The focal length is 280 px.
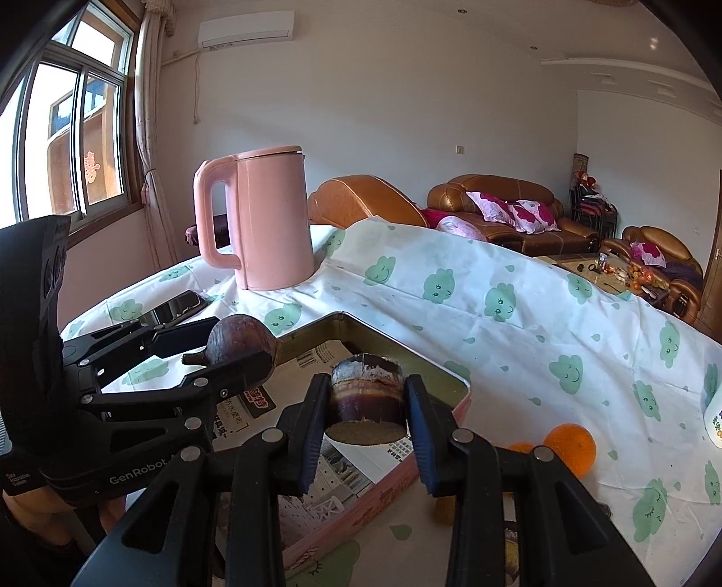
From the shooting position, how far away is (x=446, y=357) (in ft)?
0.887

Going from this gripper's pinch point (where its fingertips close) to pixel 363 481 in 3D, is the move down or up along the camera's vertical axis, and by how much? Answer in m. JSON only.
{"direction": "down", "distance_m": 0.079}

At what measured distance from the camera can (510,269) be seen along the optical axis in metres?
0.353

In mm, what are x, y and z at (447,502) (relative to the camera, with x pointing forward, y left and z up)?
(131, -50, -114)

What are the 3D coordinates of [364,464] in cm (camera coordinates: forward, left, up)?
(17.5, 0.0, -10.8)

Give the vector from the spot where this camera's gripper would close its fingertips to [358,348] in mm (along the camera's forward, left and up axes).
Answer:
(146, 8, -1)

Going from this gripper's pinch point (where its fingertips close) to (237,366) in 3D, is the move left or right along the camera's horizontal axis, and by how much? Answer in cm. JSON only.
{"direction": "left", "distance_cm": 6.6}

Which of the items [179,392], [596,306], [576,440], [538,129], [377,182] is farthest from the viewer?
[538,129]

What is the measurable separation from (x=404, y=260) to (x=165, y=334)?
0.348m

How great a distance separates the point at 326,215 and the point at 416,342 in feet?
4.804

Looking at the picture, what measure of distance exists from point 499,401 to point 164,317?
1.423 feet

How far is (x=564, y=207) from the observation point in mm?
3216

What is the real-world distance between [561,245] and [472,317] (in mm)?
2685

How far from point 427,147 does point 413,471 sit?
284.6 centimetres

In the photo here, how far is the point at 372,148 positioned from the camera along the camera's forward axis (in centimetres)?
220.1

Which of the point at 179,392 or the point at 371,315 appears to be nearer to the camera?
the point at 179,392

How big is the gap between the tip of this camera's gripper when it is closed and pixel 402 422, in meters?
0.031

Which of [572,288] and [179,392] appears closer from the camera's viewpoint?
[179,392]

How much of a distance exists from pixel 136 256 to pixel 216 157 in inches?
40.12

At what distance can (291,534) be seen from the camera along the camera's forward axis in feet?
0.415

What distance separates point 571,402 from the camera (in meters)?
0.205

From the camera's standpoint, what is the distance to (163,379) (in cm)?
23.3

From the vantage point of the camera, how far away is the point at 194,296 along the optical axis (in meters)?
0.378

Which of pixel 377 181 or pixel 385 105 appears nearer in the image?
pixel 377 181

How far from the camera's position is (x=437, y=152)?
2.399 meters

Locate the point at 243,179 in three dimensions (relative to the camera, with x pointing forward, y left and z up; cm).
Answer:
(33.0, 17.0, 18.5)

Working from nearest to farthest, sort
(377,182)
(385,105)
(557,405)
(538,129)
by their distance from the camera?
(557,405), (377,182), (385,105), (538,129)
